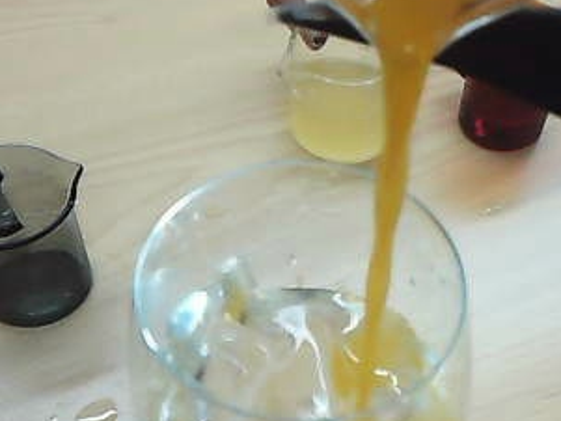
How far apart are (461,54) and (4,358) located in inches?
11.46

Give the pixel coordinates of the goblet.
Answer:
[302,336]

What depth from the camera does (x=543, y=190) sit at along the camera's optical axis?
0.454 m

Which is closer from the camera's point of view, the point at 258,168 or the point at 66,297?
the point at 66,297

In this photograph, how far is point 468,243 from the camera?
0.429 meters

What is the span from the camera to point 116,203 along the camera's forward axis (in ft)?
1.465

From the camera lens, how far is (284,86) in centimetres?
50.9

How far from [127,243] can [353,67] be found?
0.481ft

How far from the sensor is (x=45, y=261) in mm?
368

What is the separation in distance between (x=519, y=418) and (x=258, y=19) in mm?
306

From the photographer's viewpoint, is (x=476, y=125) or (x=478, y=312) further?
(x=476, y=125)

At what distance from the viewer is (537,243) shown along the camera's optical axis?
42.9 cm

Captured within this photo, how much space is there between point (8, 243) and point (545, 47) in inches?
10.26

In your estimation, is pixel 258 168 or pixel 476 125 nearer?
pixel 258 168

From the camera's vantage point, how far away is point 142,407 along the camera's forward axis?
36.3cm

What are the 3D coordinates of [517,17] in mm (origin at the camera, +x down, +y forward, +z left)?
(-32, 140, -39)

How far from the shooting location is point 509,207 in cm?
44.5

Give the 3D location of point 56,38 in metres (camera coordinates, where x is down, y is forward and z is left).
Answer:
(-0.100, 0.534, 0.131)
